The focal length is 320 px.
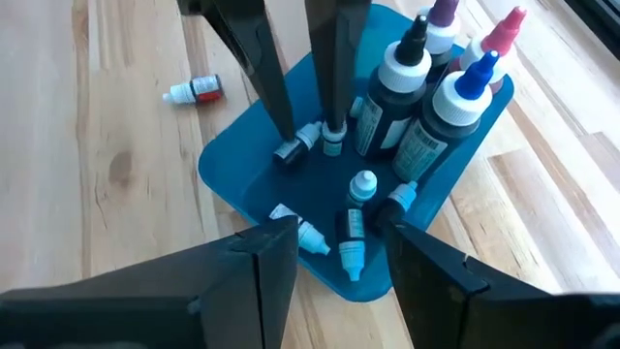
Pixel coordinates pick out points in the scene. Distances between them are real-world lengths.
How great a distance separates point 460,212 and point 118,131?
0.28m

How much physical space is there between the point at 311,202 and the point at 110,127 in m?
0.18

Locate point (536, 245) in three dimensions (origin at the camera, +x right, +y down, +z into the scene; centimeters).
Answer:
(16.1, 5.2, 22.9)

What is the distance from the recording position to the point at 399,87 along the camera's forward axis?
0.18 meters

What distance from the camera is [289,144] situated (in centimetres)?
23.7

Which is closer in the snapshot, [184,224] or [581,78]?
[184,224]

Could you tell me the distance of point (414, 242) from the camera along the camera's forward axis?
8.3cm

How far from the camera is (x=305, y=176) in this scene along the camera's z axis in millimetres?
246

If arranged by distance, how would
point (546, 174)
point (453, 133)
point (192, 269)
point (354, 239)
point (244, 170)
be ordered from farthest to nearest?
point (546, 174) → point (244, 170) → point (354, 239) → point (453, 133) → point (192, 269)

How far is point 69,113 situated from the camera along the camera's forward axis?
0.869 feet

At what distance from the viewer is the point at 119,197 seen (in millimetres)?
236

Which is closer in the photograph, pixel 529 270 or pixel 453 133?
pixel 453 133

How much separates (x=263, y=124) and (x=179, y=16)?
0.19 meters

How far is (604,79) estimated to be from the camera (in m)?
0.30

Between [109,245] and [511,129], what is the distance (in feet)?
1.09

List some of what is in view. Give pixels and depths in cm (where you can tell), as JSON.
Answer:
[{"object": "tiny bottle", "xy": [305, 136], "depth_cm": 24.4}, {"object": "teal box", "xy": [252, 184], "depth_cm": 24.2}, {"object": "red band", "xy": [208, 96]}]

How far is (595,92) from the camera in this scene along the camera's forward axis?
11.43 inches

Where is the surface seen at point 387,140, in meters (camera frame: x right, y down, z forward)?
(0.050, -0.024, 0.219)
